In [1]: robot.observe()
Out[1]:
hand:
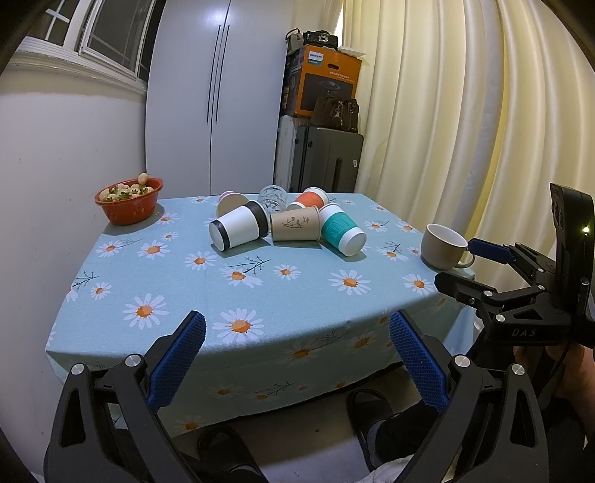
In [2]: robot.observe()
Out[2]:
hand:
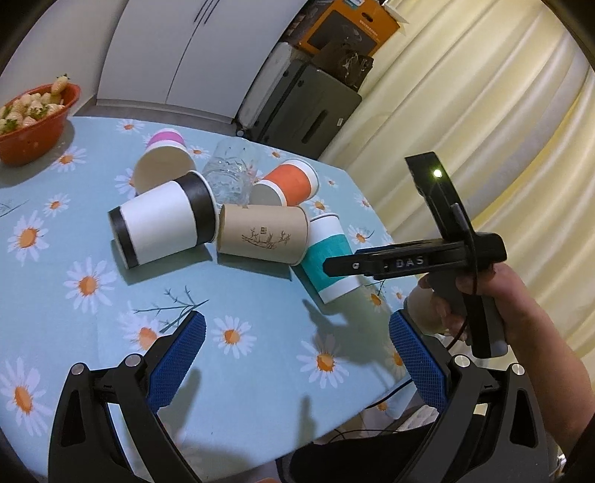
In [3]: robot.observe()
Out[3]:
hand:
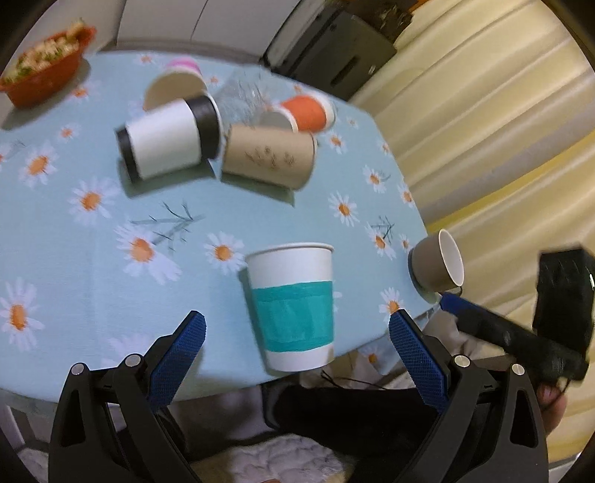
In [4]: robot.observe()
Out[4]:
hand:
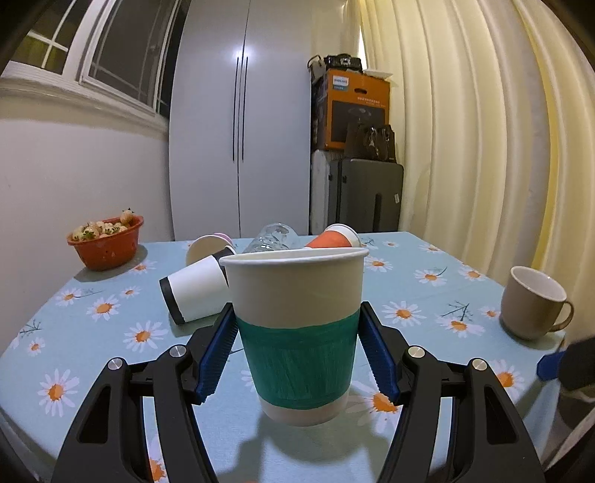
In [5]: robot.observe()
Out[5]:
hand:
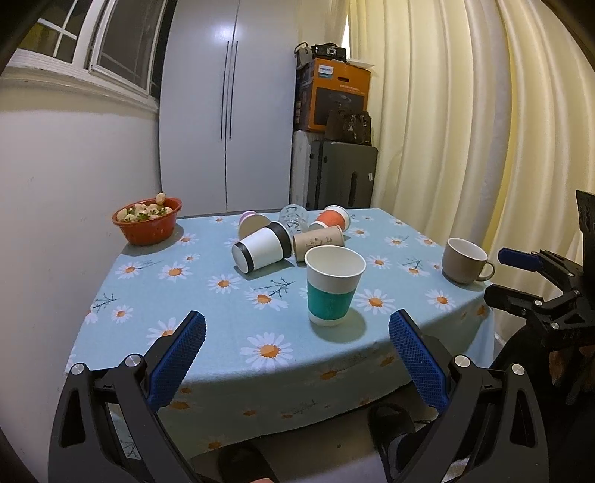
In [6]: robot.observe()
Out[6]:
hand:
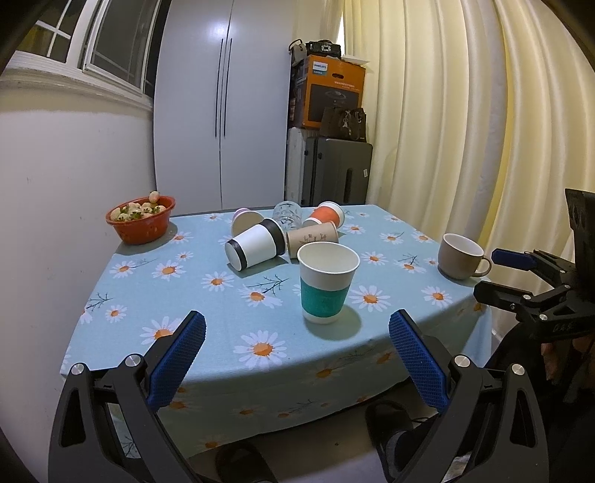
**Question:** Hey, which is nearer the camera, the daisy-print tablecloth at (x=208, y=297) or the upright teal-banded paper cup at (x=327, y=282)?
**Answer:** the upright teal-banded paper cup

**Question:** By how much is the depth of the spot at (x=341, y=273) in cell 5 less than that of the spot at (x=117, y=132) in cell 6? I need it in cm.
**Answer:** 46.9 centimetres

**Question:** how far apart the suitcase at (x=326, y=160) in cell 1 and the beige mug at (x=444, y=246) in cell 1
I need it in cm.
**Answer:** about 108.9 centimetres

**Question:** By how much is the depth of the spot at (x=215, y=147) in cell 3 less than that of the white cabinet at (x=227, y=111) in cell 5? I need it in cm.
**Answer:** 122.2 centimetres

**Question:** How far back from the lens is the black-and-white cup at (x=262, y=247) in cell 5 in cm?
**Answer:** about 38.4 centimetres

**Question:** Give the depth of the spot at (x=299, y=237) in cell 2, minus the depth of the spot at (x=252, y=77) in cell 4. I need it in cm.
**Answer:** -105.2 centimetres

